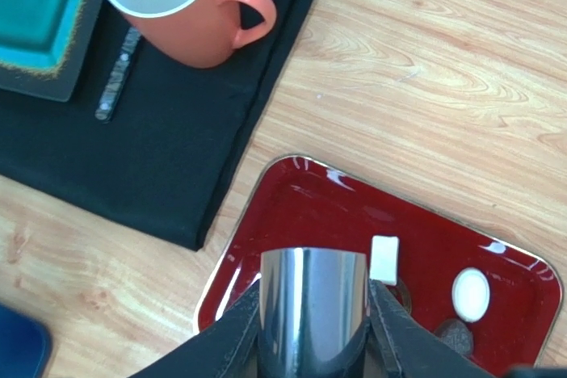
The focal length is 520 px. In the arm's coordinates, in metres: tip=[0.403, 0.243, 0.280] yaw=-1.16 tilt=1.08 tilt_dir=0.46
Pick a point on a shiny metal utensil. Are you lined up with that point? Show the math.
Shiny metal utensil: at (312, 278)
Where the gripper would land if it went straight down: (313, 290)
Gap right in the picture ~ 0.005 m
Gap up in the picture ~ -0.001 m
Picture right, in the arm's axes = (cos(yaw), sin(yaw)) = (cos(-1.16), sin(-1.16)) = (0.399, -0.917)
Picture up, in the arm's axes = (-sin(yaw), cos(yaw)) = (0.917, 0.399)
Move = gap right * picture right + gap up * picture up = 0.005 * (0.399, -0.917) + (-0.001) * (0.917, 0.399) = (0.001, -0.005) m
New position = tip + move = (0.403, 0.243) + (0.001, -0.005) = (0.404, 0.238) m
Distance to move = sqrt(0.001**2 + (-0.005)**2) = 0.005 m
Lined up (within 0.02 m)? 0.005 < 0.02, so yes
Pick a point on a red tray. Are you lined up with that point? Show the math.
Red tray: at (312, 207)
Where the gripper would land if it went straight down: (313, 290)
Gap right in the picture ~ -0.028 m
Gap up in the picture ~ 0.088 m
Picture right, in the arm's axes = (cos(yaw), sin(yaw)) = (cos(-1.16), sin(-1.16)) = (0.399, -0.917)
Picture up, in the arm's axes = (-sin(yaw), cos(yaw)) = (0.917, 0.399)
Move = gap right * picture right + gap up * picture up = -0.028 * (0.399, -0.917) + 0.088 * (0.917, 0.399) = (0.070, 0.061) m
New position = tip + move = (0.403, 0.243) + (0.070, 0.061) = (0.473, 0.304) m
Distance to move = sqrt(0.070**2 + 0.061**2) = 0.093 m
Lined up (within 0.02 m)? 0.093 >= 0.02, so no
